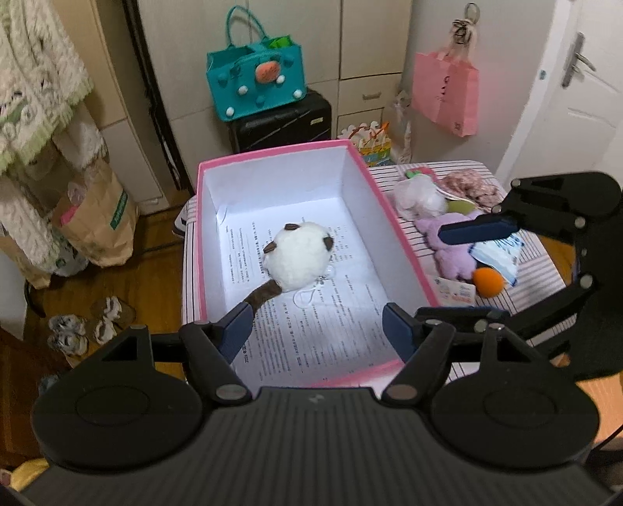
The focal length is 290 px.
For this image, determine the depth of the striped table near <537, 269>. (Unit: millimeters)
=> About 377 millimetres from the camera.
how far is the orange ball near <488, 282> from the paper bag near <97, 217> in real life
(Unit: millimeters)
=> It's about 1098 millimetres.
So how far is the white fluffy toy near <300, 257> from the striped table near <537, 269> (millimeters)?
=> The distance is about 394 millimetres.
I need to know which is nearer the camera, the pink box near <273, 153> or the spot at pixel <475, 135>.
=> The pink box near <273, 153> is the nearer one.
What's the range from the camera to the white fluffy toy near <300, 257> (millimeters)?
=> Close to 317 millimetres.
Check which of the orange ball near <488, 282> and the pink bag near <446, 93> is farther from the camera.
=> The more distant is the pink bag.
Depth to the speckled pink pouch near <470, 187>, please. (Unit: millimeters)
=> Somewhere near 421 millimetres.
